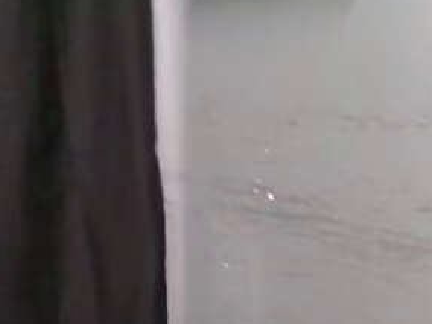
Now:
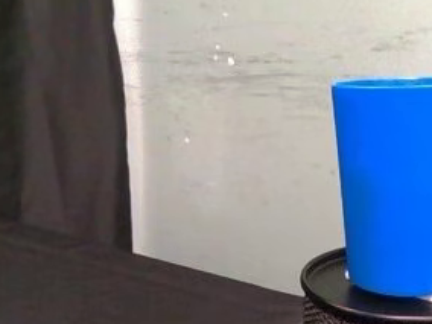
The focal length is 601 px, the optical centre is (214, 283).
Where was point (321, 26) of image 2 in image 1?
[363, 178]
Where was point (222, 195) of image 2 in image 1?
out of view
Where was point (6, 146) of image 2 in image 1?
[45, 269]
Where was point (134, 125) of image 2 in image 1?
[175, 241]
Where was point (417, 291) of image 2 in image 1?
out of view
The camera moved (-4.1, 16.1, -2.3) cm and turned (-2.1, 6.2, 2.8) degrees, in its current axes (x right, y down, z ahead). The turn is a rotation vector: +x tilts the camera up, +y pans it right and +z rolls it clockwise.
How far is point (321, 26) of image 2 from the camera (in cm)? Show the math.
In image 1: (363, 178)
Lens distortion: small
Corrected for the turn = (363, 178) rotated by (2.1, -6.2, -2.8) degrees = (291, 152)
Shift in y = 152 - 26 = 126 px
Pixels from centre = 152 - 283 = -131 px
Depth = (focal length * move down - pixels from centre * move ahead) / shift = (601 * 16.1 - (-131) * (-2.3)) / 126 = (9676.1 - 301.3) / 126 = 9374.8 / 126 = 74.4 cm
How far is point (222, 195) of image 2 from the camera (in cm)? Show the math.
In image 1: out of view, so can't triangulate
Depth: about 91.0 cm
